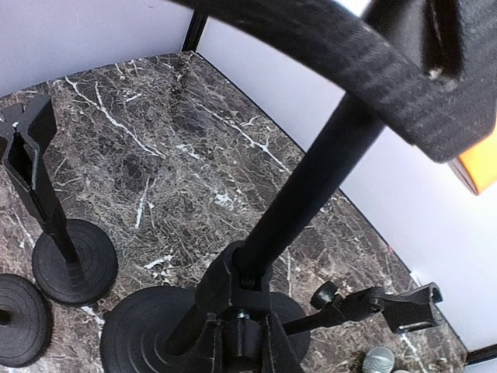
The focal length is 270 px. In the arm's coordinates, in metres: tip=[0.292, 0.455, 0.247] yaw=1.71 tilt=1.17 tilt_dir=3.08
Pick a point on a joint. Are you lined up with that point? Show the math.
Joint: pixel (241, 287)
Going straight down, the gripper lands at: (242, 322)
Error right in the image ≈ -0.009 m
Error up in the image ≈ 0.008 m
Image right, in the arm's axes = (cos(yaw), sin(yaw)) = (cos(1.71), sin(1.71)) = (-0.139, 0.990)
Image up, in the arm's axes = (-sin(yaw), cos(yaw)) = (-0.990, -0.139)
Move = error right · image right + error up · image up = -0.009 · (-0.139, 0.990) + 0.008 · (-0.990, -0.139) = (-0.007, -0.010) m
Goal = tip + move = (0.292, 0.455) + (-0.007, -0.010) = (0.285, 0.445) m
Distance to move = √((-0.007)² + (-0.010)²) = 0.012 m
Lined up (within 0.02 m)? 0.012 < 0.02, so yes
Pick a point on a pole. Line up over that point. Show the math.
Pole: pixel (310, 186)
Going straight down, the gripper lands at: (242, 322)
Error right in the image ≈ -0.010 m (measured parallel to the ground, though from here the point appears right of the landing spot)
Error up in the image ≈ 0.021 m
Image right, in the arm's axes = (cos(yaw), sin(yaw)) = (cos(1.71), sin(1.71)) = (-0.139, 0.990)
Image up, in the arm's axes = (-sin(yaw), cos(yaw)) = (-0.990, -0.139)
Move = error right · image right + error up · image up = -0.010 · (-0.139, 0.990) + 0.021 · (-0.990, -0.139) = (-0.019, -0.013) m
Goal = tip + move = (0.292, 0.455) + (-0.019, -0.013) = (0.273, 0.442) m
Distance to move = √((-0.019)² + (-0.013)²) = 0.023 m
Lined up to begin with (within 0.02 m)? 0.023 ≥ 0.02, so no
